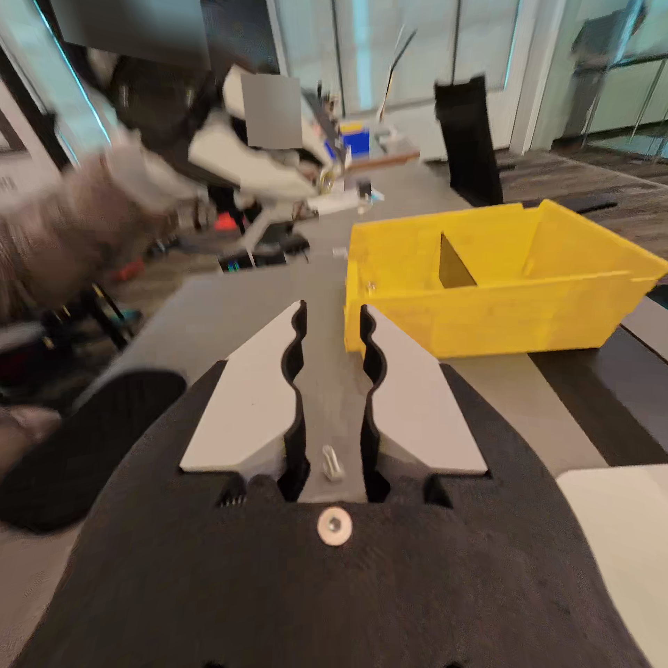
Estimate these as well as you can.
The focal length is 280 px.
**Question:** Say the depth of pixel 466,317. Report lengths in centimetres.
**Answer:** 28.9cm from the camera.

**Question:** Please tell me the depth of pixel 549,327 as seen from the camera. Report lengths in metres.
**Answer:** Close to 0.294m.

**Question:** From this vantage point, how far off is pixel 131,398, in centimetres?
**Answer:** Estimated at 34.2cm.

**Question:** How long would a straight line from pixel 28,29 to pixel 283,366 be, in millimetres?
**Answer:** That's roughly 6685mm.

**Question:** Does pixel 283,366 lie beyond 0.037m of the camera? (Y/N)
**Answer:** Y

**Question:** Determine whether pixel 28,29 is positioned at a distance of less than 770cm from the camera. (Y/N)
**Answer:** Y

